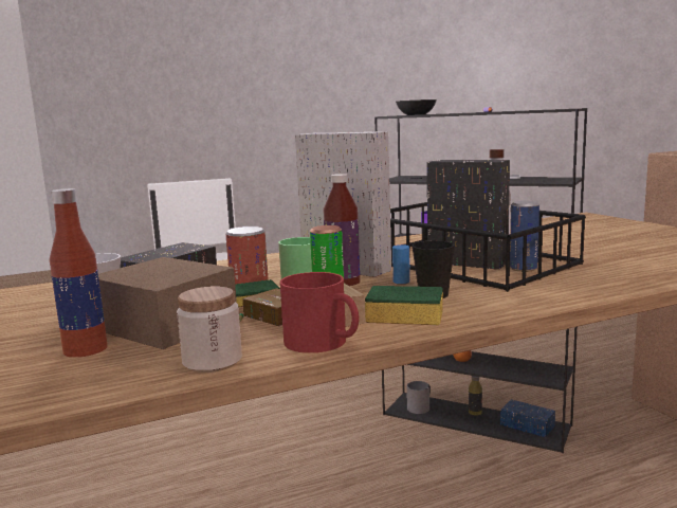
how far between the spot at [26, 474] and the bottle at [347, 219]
about 1658 millimetres

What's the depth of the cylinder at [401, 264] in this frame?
about 1144 millimetres

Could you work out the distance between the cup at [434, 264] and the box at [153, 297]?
about 455 millimetres

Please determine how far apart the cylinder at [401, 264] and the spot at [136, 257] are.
about 505 millimetres

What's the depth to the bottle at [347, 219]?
about 1130 millimetres

